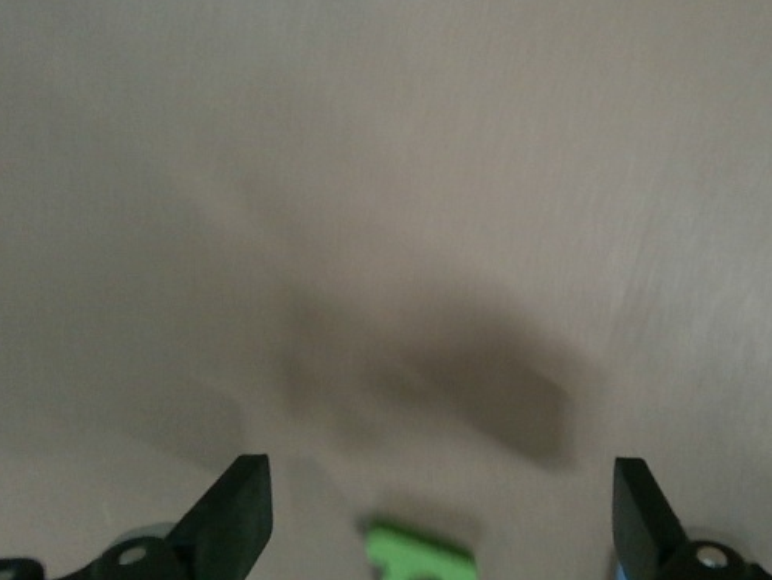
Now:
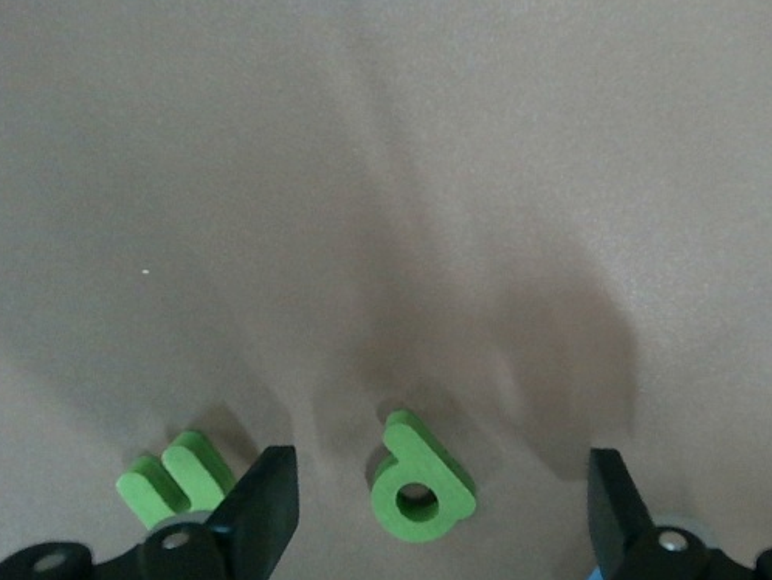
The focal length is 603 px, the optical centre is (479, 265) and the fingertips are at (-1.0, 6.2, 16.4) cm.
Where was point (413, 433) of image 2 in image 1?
[397, 535]
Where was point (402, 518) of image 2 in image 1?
out of view
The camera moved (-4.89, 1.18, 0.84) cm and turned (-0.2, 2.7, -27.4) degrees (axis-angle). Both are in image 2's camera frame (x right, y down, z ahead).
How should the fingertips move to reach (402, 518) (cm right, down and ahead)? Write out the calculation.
Match in image 1: out of view, so can't triangulate
Depth by eye ≈ 15.7 cm
Right of the camera = (x − centre x) × depth / focal length = (402 − 479) × 15.7 / 603 = -2.0 cm
Down from the camera = (y − centre y) × depth / focal length = (518 − 265) × 15.7 / 603 = 6.6 cm
From the fingertips = (right, down, depth) − fingertips = (-2.0, 6.6, 15.7) − (-1.0, 6.2, 16.4) = (-1.0, 0.4, -0.7) cm
Would closing now pinch that exact spot? yes
